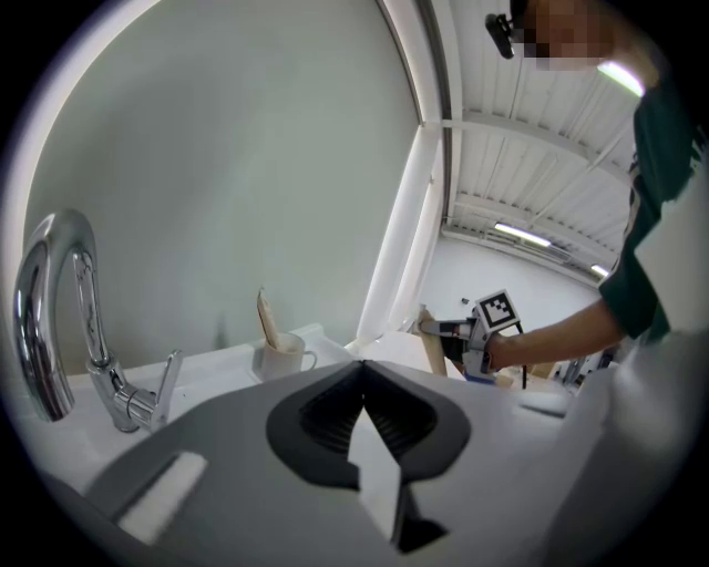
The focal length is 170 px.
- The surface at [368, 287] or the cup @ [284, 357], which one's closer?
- It looks like the cup @ [284, 357] is nearer.
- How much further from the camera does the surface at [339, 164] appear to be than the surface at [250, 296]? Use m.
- by 0.14m
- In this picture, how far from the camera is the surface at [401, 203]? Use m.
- 1.26m from the camera.
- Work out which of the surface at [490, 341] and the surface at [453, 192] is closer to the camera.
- Closer: the surface at [490, 341]
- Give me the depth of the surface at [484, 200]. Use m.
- Roughly 2.44m from the viewpoint.
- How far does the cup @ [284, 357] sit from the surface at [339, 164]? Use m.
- Straight line: 0.68m.
